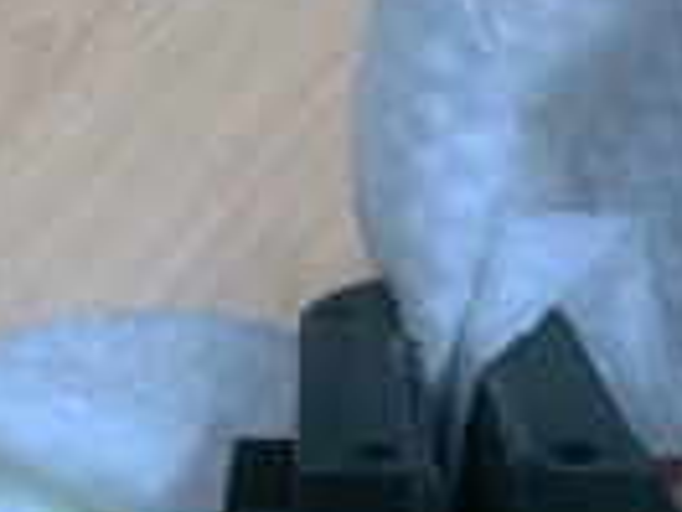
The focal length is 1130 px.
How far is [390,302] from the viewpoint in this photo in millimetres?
105

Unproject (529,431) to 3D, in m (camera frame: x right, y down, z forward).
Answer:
(0.014, 0.013, 0.082)

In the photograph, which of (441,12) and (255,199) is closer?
(441,12)

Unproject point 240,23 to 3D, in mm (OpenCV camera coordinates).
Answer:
(-27, -60, 299)

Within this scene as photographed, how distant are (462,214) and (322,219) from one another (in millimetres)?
159

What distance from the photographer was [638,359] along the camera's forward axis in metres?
0.11

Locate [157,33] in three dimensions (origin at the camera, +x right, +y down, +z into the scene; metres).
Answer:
(-0.047, -0.056, 0.292)

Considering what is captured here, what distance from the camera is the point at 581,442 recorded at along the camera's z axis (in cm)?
8.1

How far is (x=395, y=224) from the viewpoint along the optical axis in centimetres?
10.2

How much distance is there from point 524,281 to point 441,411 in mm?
14

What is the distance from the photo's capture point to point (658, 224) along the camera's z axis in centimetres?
11.5

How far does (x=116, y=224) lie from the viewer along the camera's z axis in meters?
0.25

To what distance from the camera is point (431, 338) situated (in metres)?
0.10

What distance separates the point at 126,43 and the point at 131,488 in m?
0.16

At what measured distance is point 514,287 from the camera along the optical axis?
100mm

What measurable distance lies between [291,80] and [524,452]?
0.22 meters

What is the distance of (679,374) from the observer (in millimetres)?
116

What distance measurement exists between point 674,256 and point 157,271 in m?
0.15

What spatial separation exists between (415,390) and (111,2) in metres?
0.23
